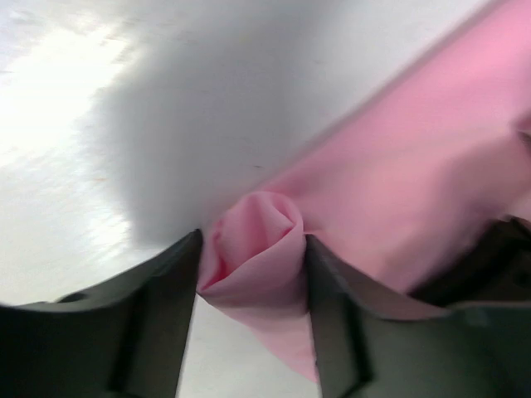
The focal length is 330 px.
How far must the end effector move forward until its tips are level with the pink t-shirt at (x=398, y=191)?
0.030 m

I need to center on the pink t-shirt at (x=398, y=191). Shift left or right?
Right

